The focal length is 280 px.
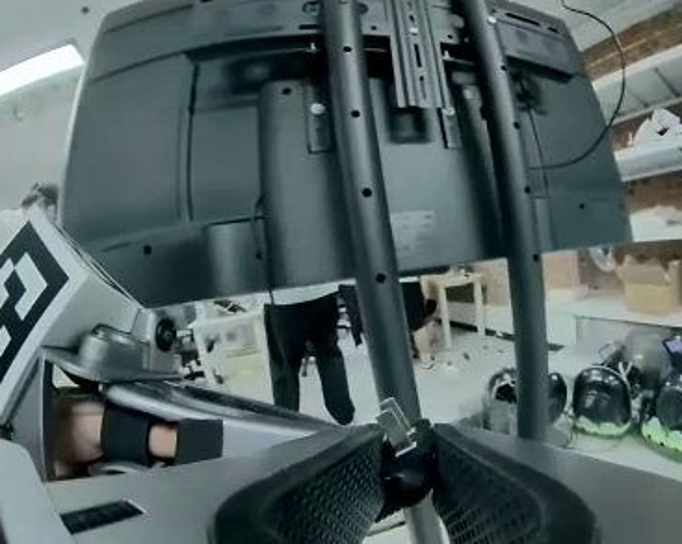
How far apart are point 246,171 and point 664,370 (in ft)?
5.719

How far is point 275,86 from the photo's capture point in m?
0.399

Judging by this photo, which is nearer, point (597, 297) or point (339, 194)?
point (339, 194)

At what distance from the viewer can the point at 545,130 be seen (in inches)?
17.16

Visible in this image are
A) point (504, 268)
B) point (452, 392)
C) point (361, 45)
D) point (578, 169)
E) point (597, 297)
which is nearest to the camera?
point (361, 45)

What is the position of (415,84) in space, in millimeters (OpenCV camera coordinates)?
(90, -263, 347)

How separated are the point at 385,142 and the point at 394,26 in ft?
0.598

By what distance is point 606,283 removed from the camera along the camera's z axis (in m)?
1.522

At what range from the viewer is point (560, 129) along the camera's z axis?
17.29 inches

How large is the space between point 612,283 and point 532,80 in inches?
76.45

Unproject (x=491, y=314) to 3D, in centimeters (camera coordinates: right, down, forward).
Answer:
(169.8, 49.1, 289.8)

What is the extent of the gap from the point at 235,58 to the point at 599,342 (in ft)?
8.516

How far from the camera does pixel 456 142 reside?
1.286 ft

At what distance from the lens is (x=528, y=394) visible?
0.326 metres

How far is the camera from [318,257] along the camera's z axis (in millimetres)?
386

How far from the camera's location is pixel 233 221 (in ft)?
1.337

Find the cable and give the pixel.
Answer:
(406,474)

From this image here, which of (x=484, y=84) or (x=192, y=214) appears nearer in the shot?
(x=484, y=84)
